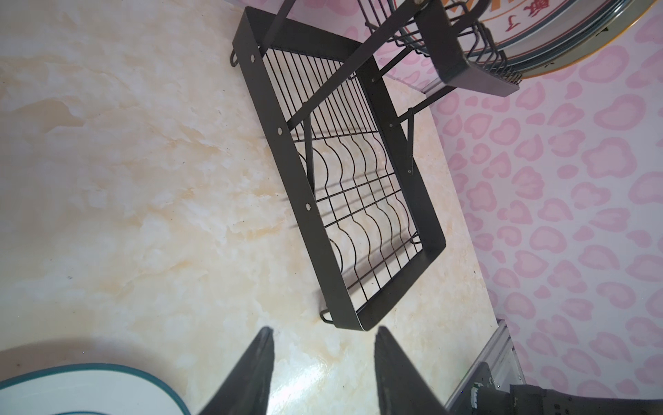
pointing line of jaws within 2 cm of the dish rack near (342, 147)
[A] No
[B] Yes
[A] No
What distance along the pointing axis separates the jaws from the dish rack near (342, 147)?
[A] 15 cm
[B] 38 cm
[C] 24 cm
[B] 38 cm
